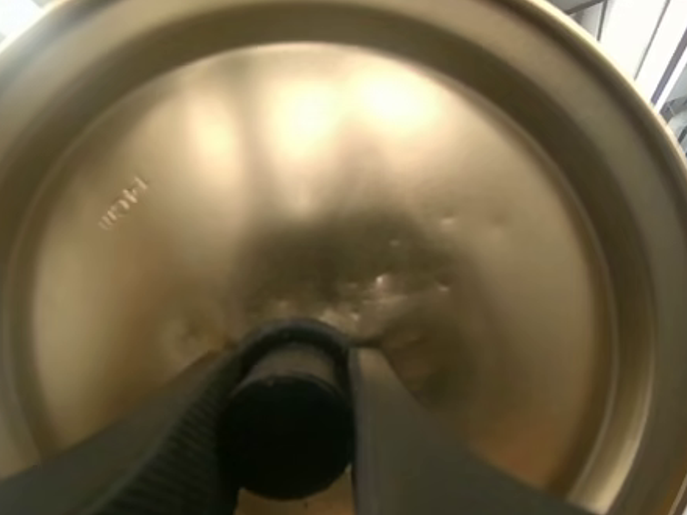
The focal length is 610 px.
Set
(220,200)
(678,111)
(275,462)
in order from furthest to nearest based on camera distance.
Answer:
(678,111)
(220,200)
(275,462)

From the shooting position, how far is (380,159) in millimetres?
130

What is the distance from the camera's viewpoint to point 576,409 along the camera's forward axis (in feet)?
0.449

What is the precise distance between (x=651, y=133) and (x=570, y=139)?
0.051 feet

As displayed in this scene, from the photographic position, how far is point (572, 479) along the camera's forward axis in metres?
0.139

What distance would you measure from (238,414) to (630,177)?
90 mm

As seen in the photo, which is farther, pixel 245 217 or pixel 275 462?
pixel 245 217

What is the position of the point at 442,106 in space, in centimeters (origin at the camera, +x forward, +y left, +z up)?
(12.8, -2.1, 3.2)

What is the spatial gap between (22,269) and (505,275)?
4.16 inches

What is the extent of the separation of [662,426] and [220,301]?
101mm

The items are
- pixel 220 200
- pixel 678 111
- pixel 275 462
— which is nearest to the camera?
pixel 275 462

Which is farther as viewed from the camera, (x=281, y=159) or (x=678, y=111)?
(x=678, y=111)

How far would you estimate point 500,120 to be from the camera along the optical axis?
5.00 inches

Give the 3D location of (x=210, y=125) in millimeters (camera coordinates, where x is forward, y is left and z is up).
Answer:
(130, 28, 28)

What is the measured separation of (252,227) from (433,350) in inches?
1.89

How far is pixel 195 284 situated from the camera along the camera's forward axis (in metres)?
0.135

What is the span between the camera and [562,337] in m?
0.133

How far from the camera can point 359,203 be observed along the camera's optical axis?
0.131 metres

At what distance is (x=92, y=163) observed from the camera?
5.23 inches

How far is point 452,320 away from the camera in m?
0.134

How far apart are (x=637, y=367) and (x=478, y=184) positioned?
5.4 cm

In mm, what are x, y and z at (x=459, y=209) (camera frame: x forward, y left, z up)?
(131, -25, 10)

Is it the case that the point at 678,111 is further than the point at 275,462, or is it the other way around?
the point at 678,111
